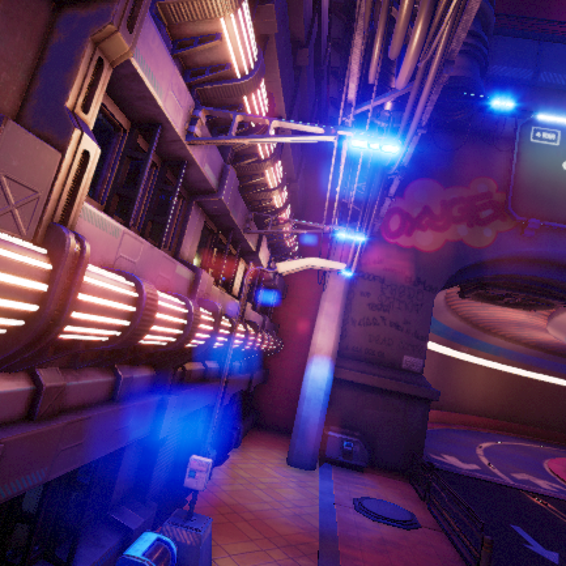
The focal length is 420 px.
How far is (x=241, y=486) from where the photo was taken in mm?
13040

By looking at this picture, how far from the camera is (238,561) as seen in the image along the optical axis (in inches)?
345

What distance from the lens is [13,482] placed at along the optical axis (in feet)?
14.0

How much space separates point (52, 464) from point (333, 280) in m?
15.9

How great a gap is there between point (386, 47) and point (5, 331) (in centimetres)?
895

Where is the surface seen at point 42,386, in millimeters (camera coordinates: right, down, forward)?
(-2644, 1124, 4721)

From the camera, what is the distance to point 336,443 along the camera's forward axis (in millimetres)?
18049

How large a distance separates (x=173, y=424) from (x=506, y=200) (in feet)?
64.6

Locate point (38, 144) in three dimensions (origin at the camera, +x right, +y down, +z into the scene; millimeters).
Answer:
(-1817, -1038, 3106)

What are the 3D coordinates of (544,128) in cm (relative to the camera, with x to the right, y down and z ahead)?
(1362, -807, 2114)

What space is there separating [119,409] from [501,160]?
22.5 meters

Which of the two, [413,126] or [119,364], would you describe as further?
[413,126]

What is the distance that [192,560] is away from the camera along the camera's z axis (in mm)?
7233

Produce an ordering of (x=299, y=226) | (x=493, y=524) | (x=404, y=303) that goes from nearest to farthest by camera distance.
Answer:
(x=493, y=524) → (x=404, y=303) → (x=299, y=226)

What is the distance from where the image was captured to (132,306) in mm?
4717

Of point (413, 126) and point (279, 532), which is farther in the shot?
point (279, 532)

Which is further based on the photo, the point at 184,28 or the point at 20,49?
the point at 184,28

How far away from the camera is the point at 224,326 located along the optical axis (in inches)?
358

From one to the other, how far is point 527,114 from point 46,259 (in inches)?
1117

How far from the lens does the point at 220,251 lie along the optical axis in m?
11.8

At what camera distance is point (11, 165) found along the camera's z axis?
2936mm

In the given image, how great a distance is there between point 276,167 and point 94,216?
23.7 ft

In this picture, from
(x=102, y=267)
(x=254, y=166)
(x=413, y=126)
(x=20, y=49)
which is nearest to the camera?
(x=20, y=49)
